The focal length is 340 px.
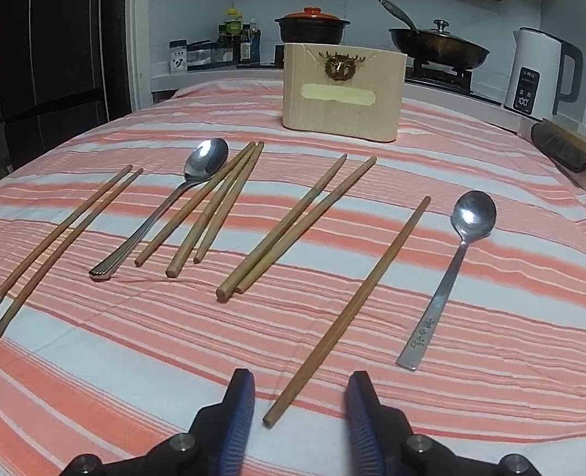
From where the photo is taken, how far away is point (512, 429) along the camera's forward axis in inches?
3.80

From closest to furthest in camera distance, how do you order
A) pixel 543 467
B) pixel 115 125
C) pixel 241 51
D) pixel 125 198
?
pixel 543 467
pixel 125 198
pixel 115 125
pixel 241 51

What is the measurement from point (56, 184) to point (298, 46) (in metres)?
0.342

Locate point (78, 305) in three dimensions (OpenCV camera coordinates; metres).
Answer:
(-0.118, 0.032, 0.153)

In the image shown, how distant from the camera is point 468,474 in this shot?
0.056m

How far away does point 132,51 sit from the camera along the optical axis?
79.3cm

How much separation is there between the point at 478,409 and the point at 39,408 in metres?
0.184

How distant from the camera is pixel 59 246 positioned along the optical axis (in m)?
0.201

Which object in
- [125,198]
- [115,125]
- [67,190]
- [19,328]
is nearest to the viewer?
[19,328]

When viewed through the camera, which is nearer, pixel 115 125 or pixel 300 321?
pixel 300 321

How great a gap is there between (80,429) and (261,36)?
1516 mm

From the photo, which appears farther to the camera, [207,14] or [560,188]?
[207,14]

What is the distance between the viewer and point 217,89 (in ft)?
2.598

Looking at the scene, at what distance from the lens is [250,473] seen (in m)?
0.086

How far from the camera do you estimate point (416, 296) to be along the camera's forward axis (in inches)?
6.62

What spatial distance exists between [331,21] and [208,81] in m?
0.455

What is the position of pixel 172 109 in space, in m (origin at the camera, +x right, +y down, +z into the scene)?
(-0.243, -0.270, 0.622)

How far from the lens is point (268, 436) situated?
0.099 meters

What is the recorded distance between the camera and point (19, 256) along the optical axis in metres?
0.194

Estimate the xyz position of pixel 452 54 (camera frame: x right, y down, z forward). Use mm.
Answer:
(452, -558, 791)

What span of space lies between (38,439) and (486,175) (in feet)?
1.476

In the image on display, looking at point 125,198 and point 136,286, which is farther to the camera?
point 125,198

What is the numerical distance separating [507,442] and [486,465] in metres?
0.054
